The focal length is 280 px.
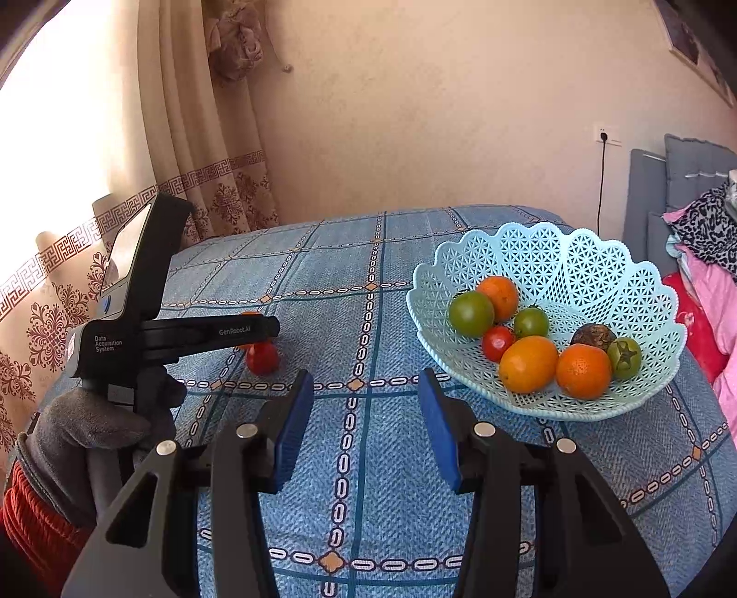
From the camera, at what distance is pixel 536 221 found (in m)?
0.373

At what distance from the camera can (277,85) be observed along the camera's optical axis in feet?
2.873

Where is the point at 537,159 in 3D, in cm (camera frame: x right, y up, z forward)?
(72.8, 61.5, 92.7)

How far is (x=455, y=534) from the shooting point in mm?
106

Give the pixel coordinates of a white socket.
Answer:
(605, 136)

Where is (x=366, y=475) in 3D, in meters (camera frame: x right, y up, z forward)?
(0.001, -0.103, 0.147)

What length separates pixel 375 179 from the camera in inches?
42.98

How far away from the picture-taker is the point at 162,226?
13.5 centimetres

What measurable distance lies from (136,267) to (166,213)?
1.59 inches

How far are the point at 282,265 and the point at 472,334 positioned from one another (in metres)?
0.291

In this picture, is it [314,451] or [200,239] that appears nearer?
[314,451]

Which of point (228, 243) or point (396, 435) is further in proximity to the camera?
point (228, 243)

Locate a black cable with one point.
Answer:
[600, 184]

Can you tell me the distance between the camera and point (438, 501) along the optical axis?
125 millimetres

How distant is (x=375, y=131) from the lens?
97.6 cm

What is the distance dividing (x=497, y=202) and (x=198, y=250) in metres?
1.118

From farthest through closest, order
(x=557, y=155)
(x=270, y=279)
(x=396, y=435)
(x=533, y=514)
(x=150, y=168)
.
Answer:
(x=557, y=155)
(x=150, y=168)
(x=270, y=279)
(x=396, y=435)
(x=533, y=514)

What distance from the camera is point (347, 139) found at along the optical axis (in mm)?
1005

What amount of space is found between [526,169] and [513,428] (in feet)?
3.914
